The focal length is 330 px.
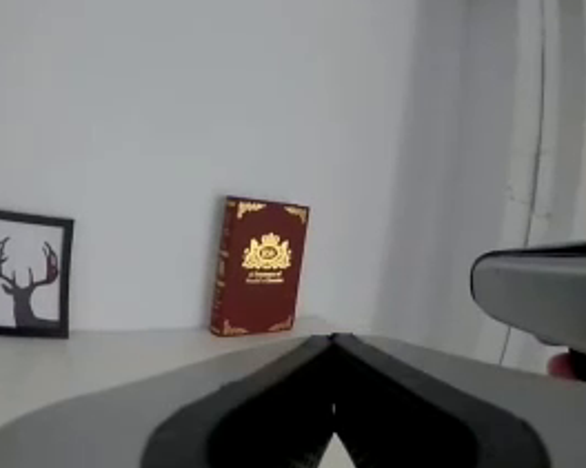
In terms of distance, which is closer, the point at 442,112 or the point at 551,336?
the point at 551,336

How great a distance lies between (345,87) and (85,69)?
56.7 cm

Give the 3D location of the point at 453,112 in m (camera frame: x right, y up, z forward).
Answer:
(0.552, 0.404, 1.015)

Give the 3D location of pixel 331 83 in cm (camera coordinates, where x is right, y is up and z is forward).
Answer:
(9.0, 35.5, 73.3)

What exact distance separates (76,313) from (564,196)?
41.08 inches

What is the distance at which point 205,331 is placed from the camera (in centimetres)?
67.1

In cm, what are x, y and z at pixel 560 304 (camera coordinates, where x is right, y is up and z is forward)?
(9.4, -3.0, 10.1)

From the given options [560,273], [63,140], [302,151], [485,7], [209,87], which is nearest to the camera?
[560,273]

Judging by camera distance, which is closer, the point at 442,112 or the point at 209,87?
the point at 209,87

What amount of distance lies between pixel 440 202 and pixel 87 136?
99.8 centimetres

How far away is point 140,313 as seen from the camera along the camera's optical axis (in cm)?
61.3

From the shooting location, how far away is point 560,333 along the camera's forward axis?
0.103 meters

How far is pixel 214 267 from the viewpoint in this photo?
0.675 metres

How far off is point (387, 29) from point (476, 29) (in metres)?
0.475

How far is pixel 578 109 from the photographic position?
0.606 metres

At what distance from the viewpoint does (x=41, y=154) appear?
469mm

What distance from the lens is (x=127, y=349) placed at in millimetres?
547

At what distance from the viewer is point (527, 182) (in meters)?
0.715

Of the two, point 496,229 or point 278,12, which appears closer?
point 278,12

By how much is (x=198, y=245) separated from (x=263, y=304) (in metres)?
0.178

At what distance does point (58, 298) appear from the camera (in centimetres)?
51.6

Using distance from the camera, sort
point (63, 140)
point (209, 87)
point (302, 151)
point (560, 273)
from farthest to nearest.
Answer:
point (302, 151) → point (209, 87) → point (63, 140) → point (560, 273)

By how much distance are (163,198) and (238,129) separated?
0.649 feet
